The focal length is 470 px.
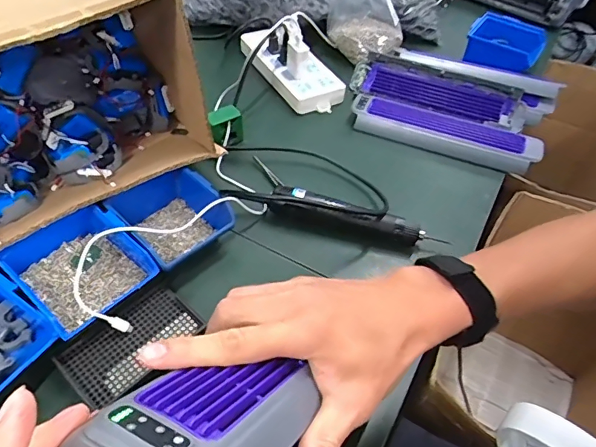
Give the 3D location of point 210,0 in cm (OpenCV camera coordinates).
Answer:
(-17.0, -43.6, 91.1)

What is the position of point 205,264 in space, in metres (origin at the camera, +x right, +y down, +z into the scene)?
(-0.114, 0.051, 0.575)

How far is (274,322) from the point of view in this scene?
0.27 metres

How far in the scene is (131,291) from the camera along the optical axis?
1.680 feet

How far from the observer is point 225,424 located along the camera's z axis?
22.4 centimetres

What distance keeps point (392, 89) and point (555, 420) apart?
0.56 m

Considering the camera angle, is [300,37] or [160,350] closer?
[160,350]

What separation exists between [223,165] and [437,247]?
328mm

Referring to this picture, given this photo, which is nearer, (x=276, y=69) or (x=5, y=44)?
(x=5, y=44)

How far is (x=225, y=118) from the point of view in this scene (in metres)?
0.70

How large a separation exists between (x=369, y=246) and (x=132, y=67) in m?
0.40

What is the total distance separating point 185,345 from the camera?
25.7 centimetres

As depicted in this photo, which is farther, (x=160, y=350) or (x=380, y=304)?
(x=380, y=304)

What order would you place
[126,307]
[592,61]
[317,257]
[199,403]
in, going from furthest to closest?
1. [592,61]
2. [317,257]
3. [126,307]
4. [199,403]

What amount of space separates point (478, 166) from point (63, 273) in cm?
60.3

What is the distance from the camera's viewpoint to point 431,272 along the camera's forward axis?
33.2 cm

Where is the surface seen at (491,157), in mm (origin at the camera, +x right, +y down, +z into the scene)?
(305, -104, 734)

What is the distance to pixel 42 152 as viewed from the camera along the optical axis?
606mm

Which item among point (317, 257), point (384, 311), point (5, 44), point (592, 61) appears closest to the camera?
point (384, 311)

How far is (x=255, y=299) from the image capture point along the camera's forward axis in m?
0.30

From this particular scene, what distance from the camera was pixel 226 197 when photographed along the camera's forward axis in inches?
22.35

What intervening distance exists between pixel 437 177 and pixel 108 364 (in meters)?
0.53

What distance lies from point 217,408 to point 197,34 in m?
0.84
